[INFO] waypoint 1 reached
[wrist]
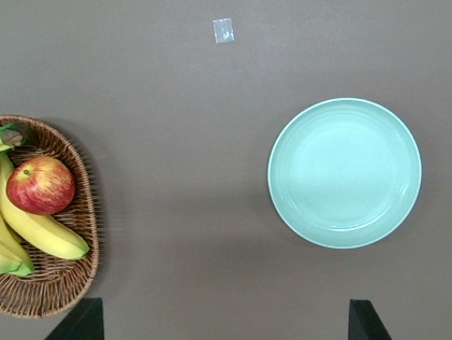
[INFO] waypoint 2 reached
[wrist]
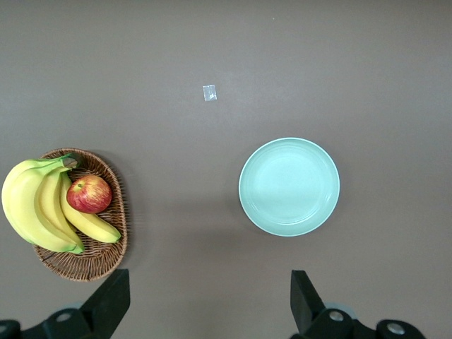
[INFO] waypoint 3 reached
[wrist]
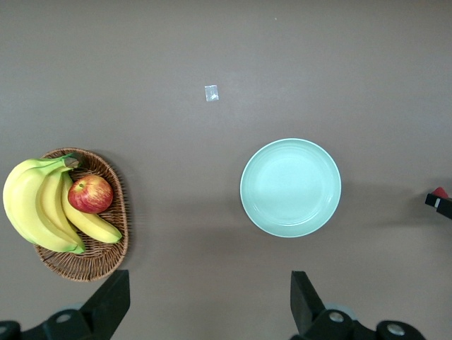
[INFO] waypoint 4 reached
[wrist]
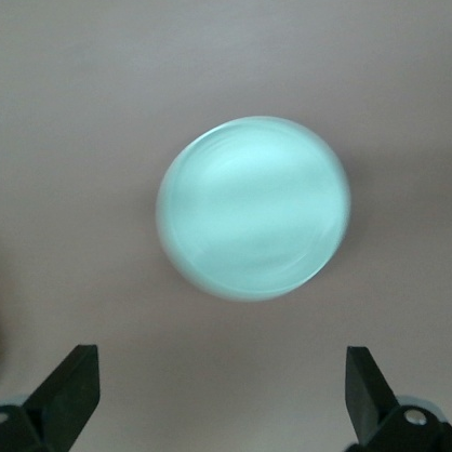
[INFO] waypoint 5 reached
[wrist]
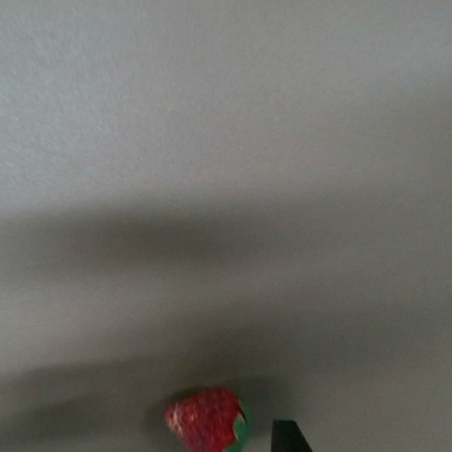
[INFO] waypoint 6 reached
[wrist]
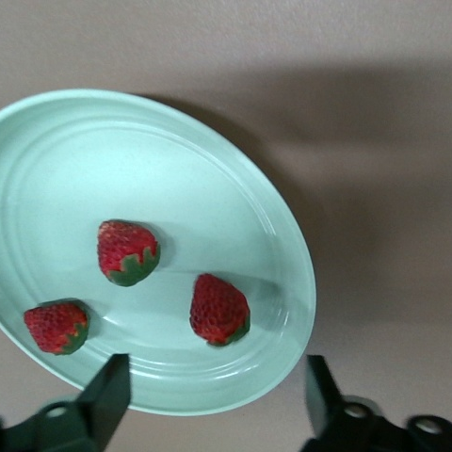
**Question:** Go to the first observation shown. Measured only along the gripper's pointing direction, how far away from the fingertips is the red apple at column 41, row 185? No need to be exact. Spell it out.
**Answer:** Thirty-five centimetres.

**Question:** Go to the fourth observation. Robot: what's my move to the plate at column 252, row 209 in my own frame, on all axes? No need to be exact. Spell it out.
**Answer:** Right: one centimetre; up: two centimetres; forward: thirty-one centimetres.

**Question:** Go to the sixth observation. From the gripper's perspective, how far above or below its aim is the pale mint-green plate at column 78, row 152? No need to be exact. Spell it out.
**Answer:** Up: ten centimetres.

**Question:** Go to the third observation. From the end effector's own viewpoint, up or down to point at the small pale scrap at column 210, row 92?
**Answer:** Up.

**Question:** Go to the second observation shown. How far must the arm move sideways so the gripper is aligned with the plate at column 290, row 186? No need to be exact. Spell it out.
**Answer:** Right: thirteen centimetres.

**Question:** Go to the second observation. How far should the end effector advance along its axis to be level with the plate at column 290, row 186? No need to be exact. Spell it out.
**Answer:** Thirty-nine centimetres.

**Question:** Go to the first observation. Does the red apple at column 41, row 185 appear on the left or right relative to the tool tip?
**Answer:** Left.

